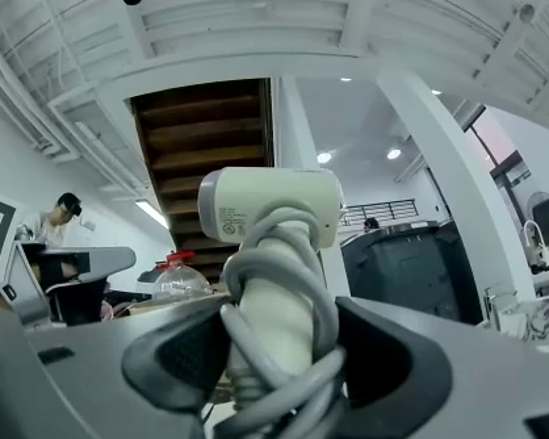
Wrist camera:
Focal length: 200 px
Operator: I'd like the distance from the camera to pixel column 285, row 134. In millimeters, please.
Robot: 1472
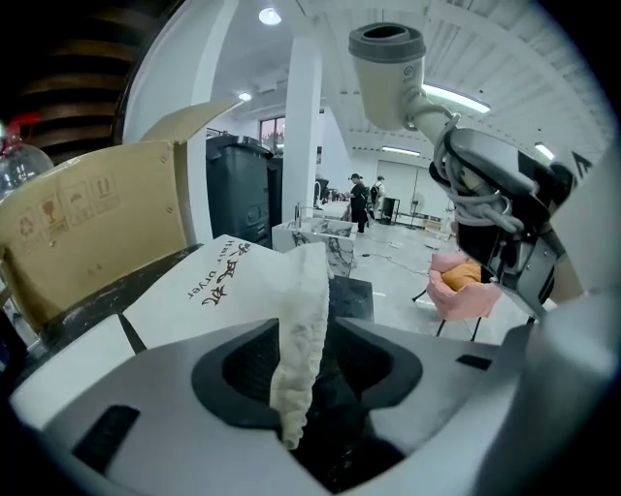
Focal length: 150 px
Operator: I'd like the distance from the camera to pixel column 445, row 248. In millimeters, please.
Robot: 3180
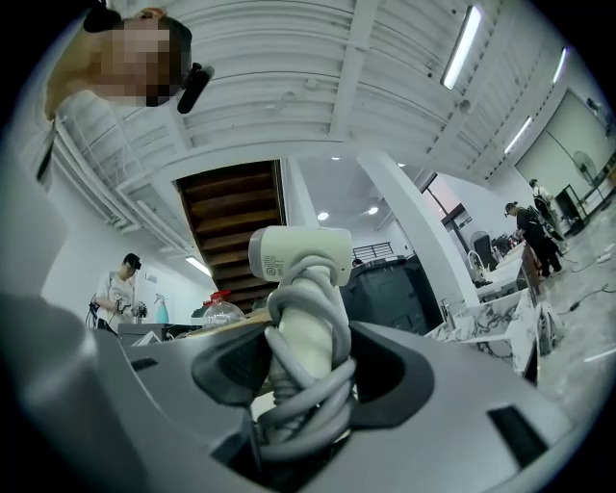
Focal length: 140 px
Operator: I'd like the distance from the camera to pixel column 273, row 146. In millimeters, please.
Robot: 1282
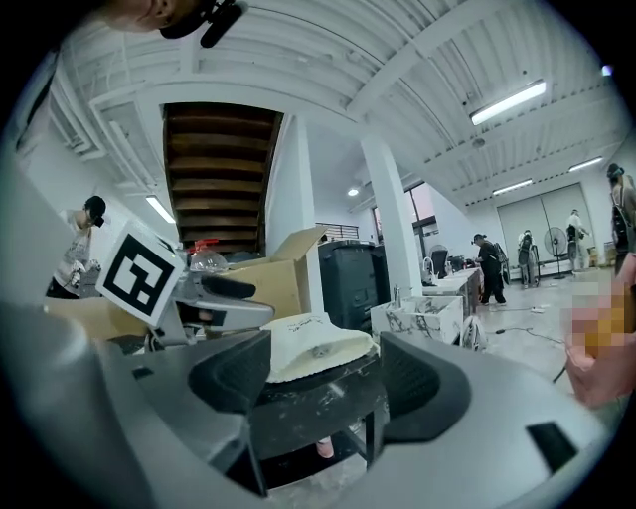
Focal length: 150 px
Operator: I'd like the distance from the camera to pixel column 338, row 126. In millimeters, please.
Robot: 1329
